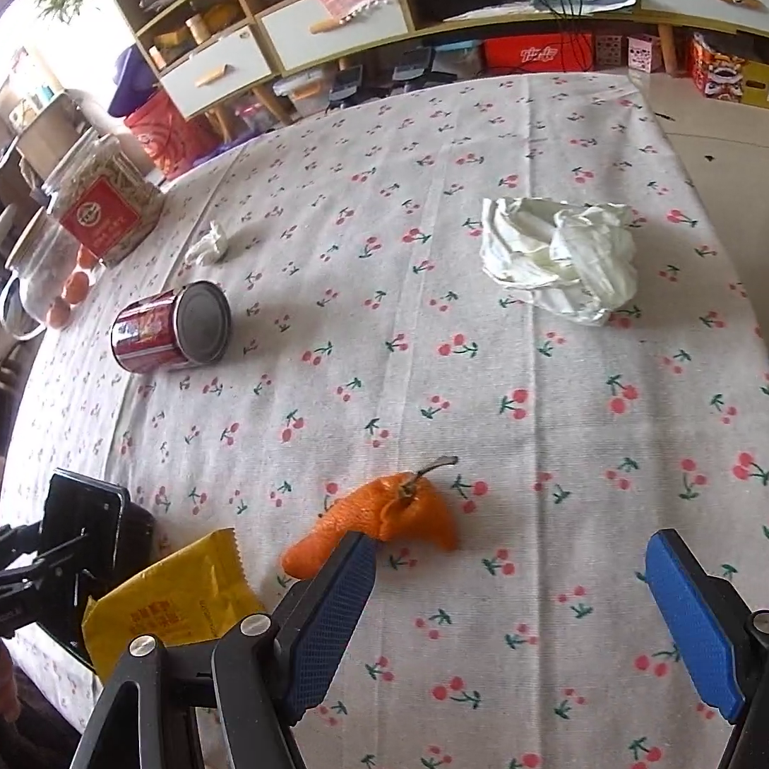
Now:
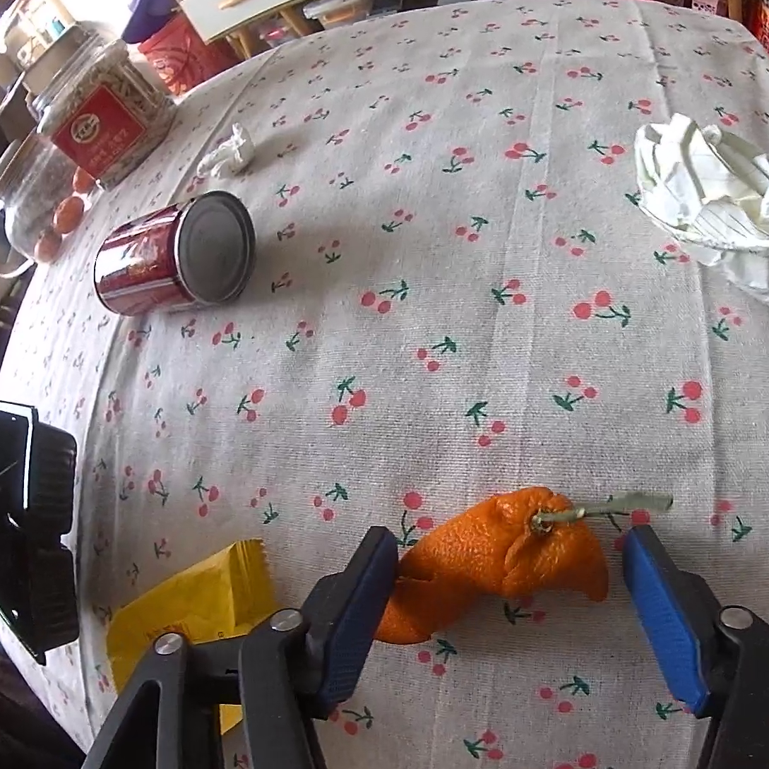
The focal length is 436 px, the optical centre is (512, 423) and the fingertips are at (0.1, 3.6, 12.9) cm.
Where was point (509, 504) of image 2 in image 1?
[388, 481]
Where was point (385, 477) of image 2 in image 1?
[315, 474]
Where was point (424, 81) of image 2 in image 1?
[351, 180]
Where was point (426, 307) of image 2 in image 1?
[343, 358]
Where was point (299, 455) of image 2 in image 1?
[261, 464]
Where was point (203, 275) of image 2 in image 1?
[194, 343]
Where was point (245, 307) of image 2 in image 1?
[225, 366]
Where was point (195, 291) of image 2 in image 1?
[189, 354]
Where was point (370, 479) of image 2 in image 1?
[305, 476]
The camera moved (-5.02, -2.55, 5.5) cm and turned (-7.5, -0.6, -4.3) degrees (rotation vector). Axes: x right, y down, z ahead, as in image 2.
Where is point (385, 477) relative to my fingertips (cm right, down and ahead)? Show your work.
Same point in image 1: (315, 474)
Lens distortion: large, but it mostly cancels out here
With the camera's turn undone = (315, 474) rotated by (7.5, 0.6, 4.3) degrees = (320, 402)
Disparity in y = 402 - 477 = -75 px
Pixels from centre = 402 - 423 = -21 px
Depth = (focal length × move down - pixels from centre × move ahead) / disparity = (436 × (-2.55) - (-21) × 5.5) / (-75) = (-1111.8 - (-115.5)) / (-75) = -996.3 / (-75) = 13.3 cm
Right of the camera = (x - centre x) × depth / focal length = (385 - 512) × 13.3 / 436 = -3.9 cm
Down from the camera = (y - centre y) × depth / focal length = (477 - 423) × 13.3 / 436 = 1.6 cm
Offset = (right, down, depth) - fingertips = (-3.9, 1.6, 13.3) - (0.1, 3.6, 12.9) = (-4.0, -2.0, 0.4) cm
Between the fingers? maybe
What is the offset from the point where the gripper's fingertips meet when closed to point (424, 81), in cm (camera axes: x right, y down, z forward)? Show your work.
Same point in image 1: (351, 180)
Lens distortion: too large to triangulate
Depth ≈ 18.8 cm
Right of the camera ≈ -5.0 cm
Down from the camera ≈ -19.5 cm
Offset = (right, down, depth) - fingertips = (-5.0, -19.5, 18.8) - (0.1, 3.6, 12.9) = (-5.1, -23.1, 5.9) cm
Between the fingers? no
